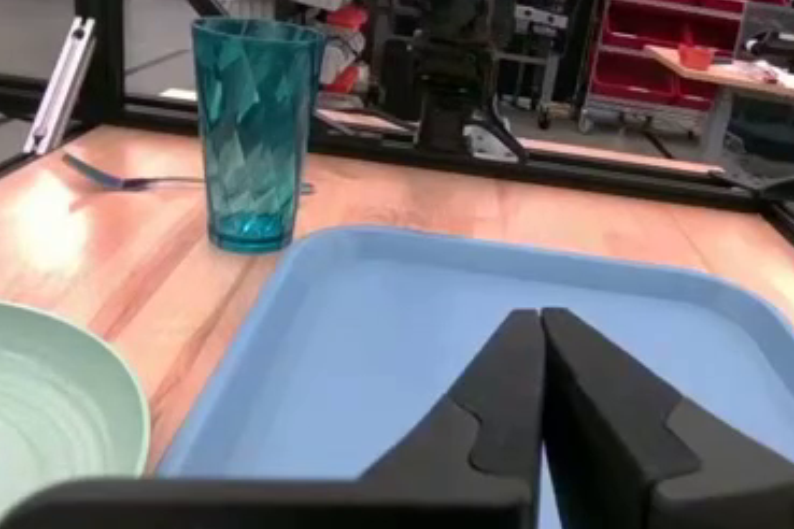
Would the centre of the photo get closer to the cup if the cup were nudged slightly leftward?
no

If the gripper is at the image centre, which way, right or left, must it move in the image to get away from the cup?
right

